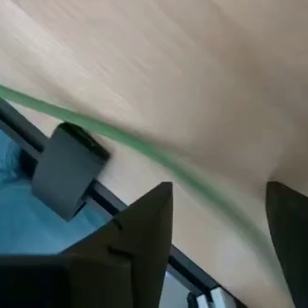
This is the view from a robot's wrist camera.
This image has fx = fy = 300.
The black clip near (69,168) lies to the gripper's left.
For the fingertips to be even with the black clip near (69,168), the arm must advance 2 centimeters.
